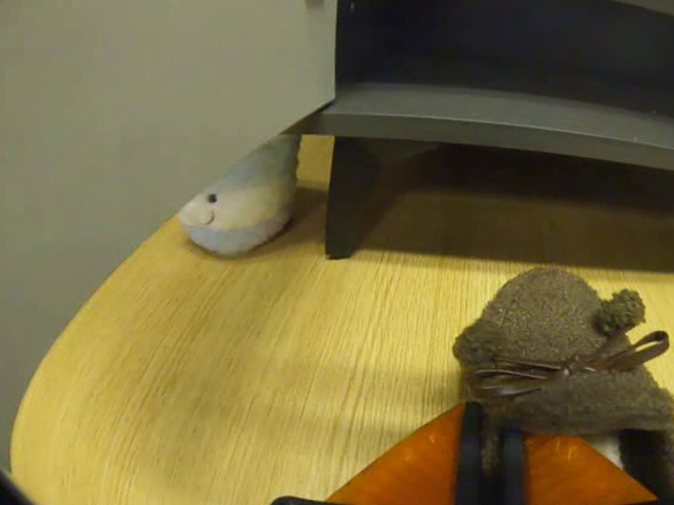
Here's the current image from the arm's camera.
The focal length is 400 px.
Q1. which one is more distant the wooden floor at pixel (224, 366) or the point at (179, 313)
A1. point at (179, 313)

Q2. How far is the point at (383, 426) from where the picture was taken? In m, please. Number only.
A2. 0.184

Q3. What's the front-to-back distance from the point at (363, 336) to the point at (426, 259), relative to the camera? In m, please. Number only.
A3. 0.053

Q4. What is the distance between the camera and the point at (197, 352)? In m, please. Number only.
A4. 0.241

